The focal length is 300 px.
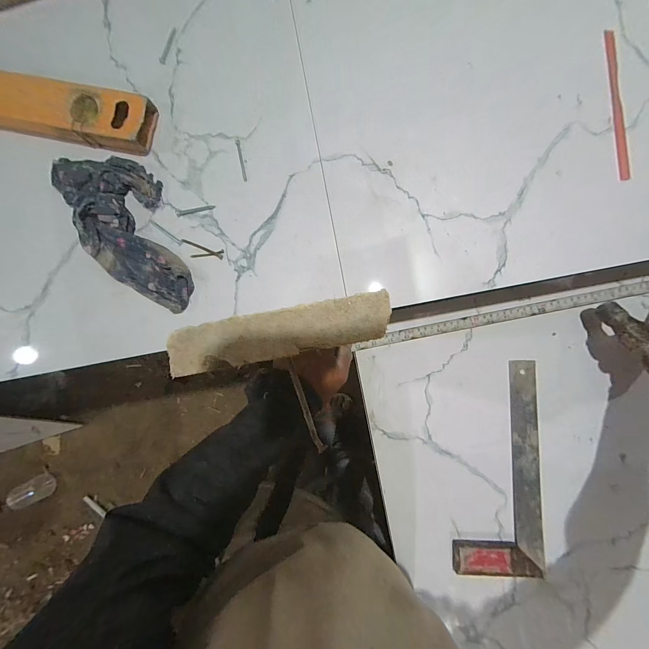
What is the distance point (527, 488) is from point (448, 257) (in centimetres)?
36.0

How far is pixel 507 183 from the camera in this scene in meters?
0.357

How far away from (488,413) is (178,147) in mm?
561

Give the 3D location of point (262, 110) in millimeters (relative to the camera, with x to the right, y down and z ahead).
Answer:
(-78, -270, 378)

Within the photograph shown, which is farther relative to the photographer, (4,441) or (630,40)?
(4,441)

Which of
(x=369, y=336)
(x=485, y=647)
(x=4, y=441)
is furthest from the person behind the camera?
(x=4, y=441)

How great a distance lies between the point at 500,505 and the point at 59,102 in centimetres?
78.8

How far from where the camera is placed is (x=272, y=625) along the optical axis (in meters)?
0.201

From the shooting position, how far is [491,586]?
1.426ft

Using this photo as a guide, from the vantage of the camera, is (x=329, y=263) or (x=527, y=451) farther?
(x=527, y=451)

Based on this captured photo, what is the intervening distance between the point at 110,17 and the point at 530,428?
2.637ft

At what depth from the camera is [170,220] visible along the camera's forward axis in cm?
37.5

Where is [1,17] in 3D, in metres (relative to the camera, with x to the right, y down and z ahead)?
(-0.429, -0.408, 0.400)

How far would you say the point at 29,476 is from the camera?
3.985ft

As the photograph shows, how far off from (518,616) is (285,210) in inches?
25.44

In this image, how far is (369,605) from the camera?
0.854 ft

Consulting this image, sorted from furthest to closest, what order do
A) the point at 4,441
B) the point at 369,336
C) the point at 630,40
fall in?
the point at 4,441
the point at 630,40
the point at 369,336

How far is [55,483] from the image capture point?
125.3cm

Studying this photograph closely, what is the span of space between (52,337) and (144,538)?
0.282 metres

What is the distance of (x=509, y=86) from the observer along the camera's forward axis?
0.363 metres

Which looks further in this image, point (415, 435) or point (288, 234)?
point (415, 435)

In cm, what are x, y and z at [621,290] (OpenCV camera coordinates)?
(43.4, -4.9, 43.9)

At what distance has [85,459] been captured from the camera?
1.280 meters
